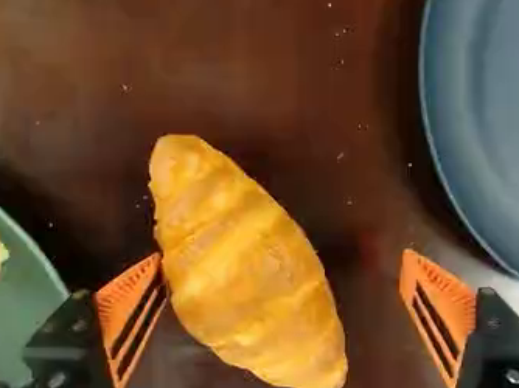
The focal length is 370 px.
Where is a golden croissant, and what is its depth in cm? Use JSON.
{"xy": [243, 267], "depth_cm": 14.9}
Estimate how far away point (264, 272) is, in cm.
15.0
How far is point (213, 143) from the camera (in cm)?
18.6
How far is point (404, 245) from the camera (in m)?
0.200
